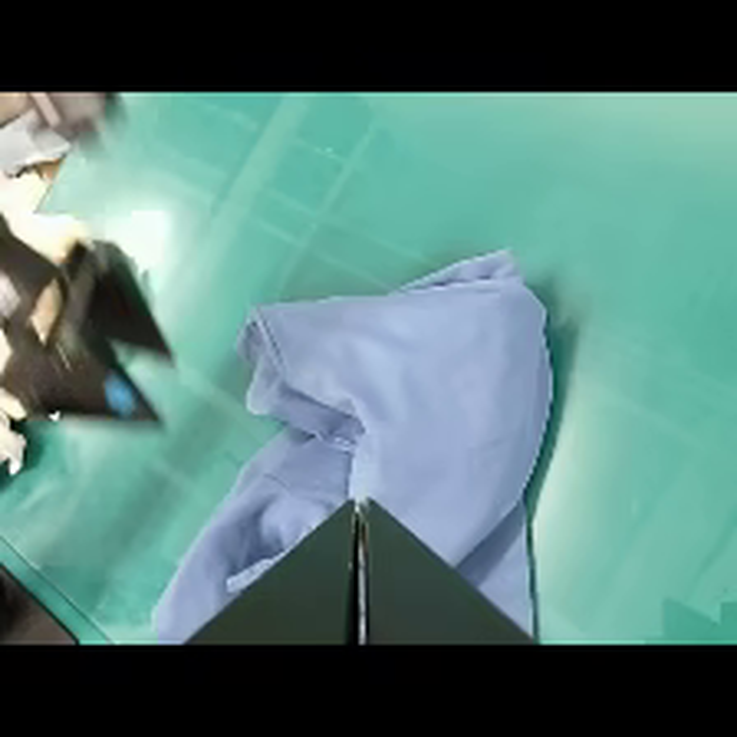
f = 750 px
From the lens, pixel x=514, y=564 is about 21.7 inches away.
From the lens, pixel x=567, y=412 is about 22.2 inches away.
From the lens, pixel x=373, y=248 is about 26.6 inches away.
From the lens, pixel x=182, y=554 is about 27.3 inches away.
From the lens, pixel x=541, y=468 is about 22.1 inches away.
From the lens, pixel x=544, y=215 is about 24.1 inches away.
